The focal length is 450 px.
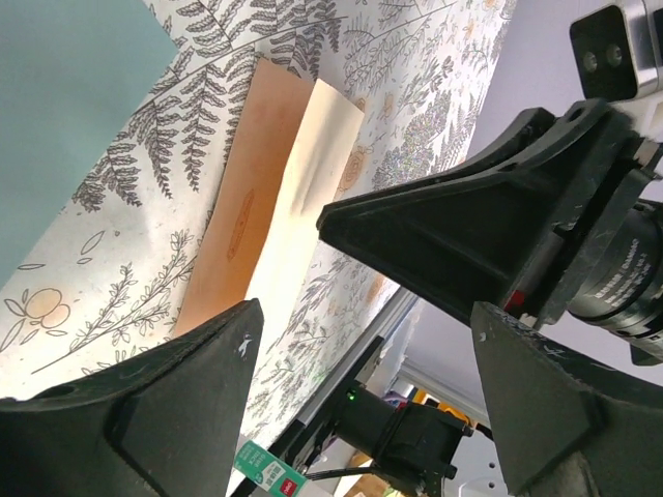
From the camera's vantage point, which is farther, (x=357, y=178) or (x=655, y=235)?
(x=357, y=178)

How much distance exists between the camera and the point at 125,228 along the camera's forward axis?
0.153 meters

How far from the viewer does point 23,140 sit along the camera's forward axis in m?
0.114

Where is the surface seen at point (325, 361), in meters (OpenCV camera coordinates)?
(-0.005, 0.108, 0.425)

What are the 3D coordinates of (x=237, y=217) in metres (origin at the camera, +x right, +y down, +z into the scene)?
(-0.041, -0.014, 0.203)

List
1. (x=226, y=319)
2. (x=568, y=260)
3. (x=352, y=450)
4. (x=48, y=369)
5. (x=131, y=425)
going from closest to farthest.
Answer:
(x=131, y=425) < (x=226, y=319) < (x=48, y=369) < (x=568, y=260) < (x=352, y=450)

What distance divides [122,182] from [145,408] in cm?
8.9

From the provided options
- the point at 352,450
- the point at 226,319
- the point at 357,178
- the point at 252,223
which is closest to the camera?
the point at 226,319

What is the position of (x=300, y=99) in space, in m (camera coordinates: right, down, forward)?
(-0.013, -0.068, 0.206)

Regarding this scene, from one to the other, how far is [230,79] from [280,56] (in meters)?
0.029

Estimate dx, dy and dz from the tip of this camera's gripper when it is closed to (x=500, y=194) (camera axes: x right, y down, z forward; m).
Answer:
(0.057, -0.042, 0.023)

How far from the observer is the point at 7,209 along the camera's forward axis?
0.385 ft

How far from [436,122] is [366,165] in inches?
5.33

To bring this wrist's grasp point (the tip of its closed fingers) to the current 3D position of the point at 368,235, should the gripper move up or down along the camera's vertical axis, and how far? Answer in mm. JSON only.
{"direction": "up", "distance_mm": 26}

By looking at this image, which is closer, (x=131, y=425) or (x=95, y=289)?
(x=131, y=425)

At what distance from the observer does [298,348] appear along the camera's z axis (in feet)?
1.138

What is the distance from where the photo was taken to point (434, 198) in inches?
6.95

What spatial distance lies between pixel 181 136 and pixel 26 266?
6.1 cm

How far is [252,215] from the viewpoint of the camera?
21.2cm

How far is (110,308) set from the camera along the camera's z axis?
16.2cm

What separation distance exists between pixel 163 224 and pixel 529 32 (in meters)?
0.509

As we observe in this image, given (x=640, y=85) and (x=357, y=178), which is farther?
(x=357, y=178)

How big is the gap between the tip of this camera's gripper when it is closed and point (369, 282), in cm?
29.3

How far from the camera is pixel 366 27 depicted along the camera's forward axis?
228mm

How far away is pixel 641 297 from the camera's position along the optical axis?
7.23 inches

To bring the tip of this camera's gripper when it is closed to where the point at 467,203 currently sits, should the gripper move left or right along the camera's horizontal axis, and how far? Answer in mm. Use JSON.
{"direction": "right", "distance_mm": 44}

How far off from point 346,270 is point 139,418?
291 mm
